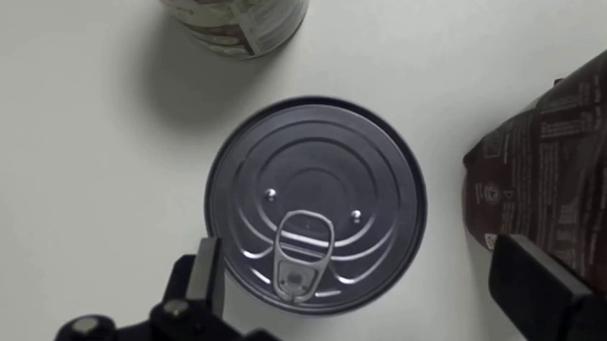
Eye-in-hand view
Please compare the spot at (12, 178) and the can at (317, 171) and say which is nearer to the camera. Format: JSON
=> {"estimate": "can at (317, 171)"}
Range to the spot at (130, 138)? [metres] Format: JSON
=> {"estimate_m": 0.273}
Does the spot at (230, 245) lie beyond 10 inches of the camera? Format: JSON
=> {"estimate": false}
